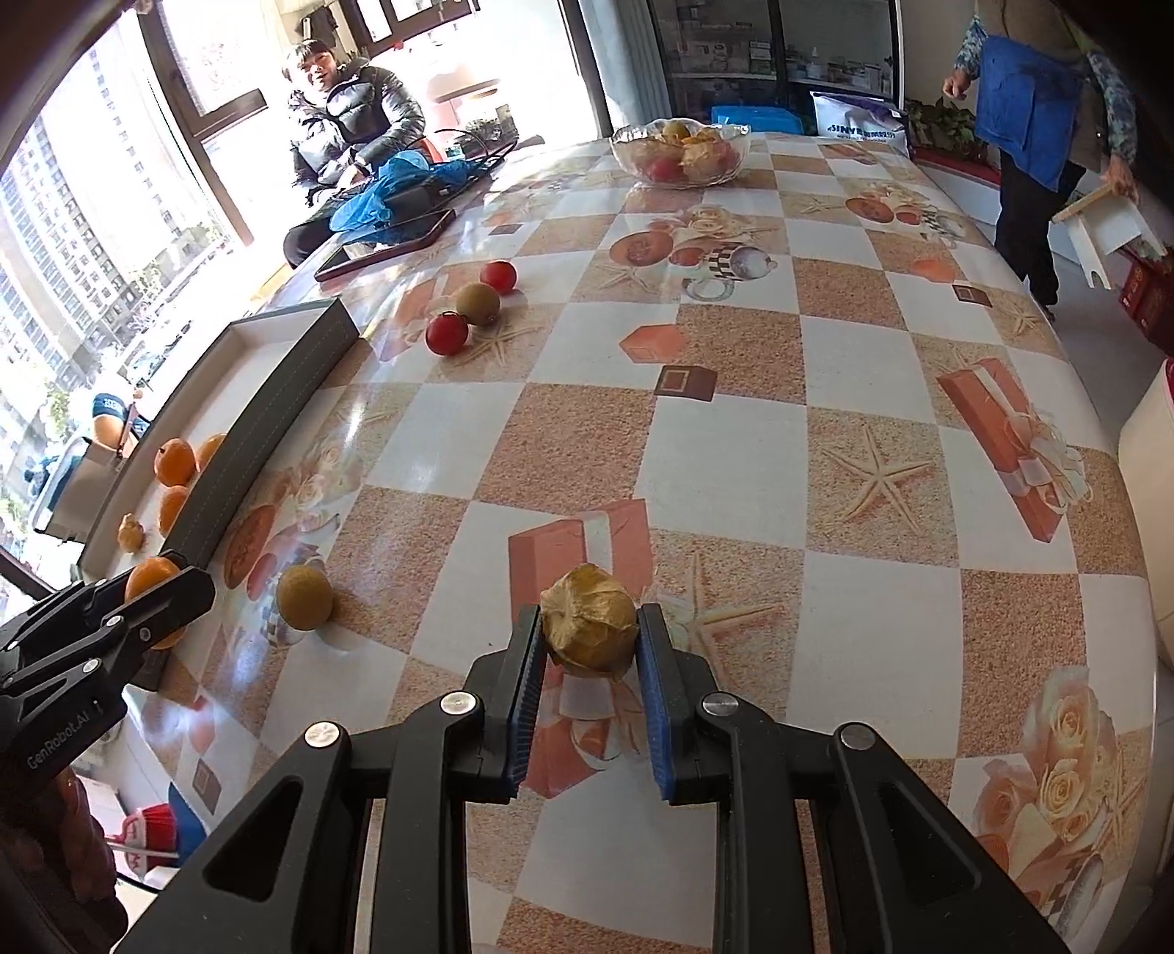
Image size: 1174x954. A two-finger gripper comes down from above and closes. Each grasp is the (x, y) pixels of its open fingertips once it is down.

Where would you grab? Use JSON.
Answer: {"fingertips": [[450, 307], [508, 327]]}

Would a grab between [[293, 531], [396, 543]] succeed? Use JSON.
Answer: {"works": false, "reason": "misses"}

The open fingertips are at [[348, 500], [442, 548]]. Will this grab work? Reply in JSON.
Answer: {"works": false, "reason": "misses"}

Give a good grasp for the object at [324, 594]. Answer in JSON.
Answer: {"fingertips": [[271, 594], [373, 618]]}

